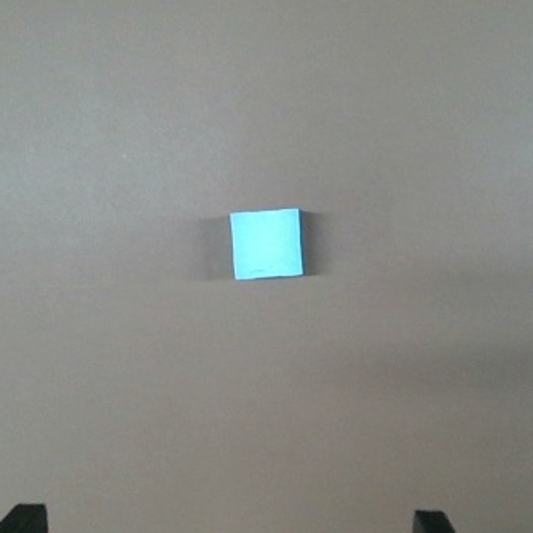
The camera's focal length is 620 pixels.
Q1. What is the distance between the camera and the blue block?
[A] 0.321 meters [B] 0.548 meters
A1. B

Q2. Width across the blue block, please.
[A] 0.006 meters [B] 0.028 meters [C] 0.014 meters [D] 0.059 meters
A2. D

